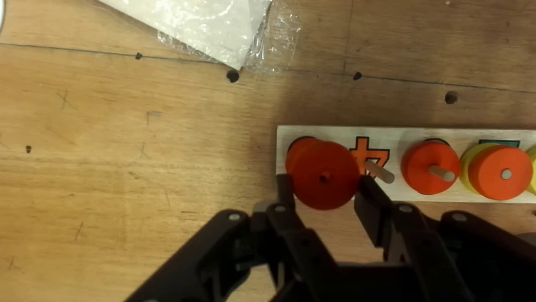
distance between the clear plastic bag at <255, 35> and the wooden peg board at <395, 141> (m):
0.126
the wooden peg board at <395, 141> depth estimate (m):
0.228
